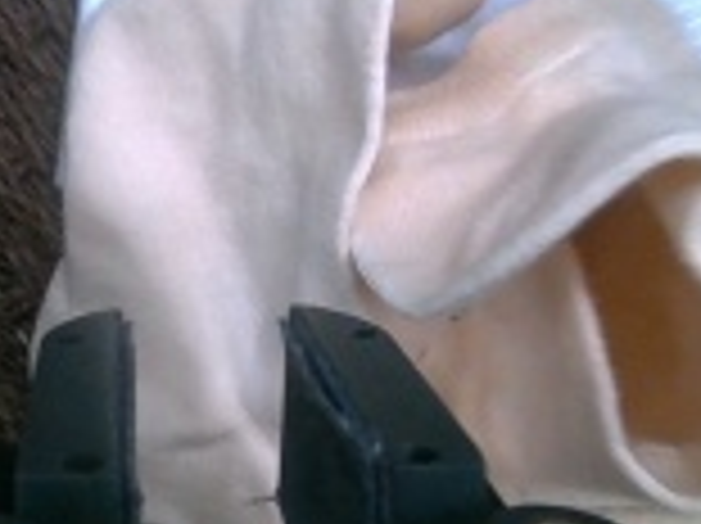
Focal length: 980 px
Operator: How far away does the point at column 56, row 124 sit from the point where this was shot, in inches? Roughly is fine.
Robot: 8 inches
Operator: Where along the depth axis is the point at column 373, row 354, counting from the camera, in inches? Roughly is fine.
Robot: 4 inches
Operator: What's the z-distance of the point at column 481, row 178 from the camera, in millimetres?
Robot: 158 millimetres
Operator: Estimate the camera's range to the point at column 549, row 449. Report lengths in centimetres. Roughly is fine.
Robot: 16 centimetres
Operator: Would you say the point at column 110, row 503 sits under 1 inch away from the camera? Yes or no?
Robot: no
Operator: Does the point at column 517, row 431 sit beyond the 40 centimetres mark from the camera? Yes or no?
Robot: no
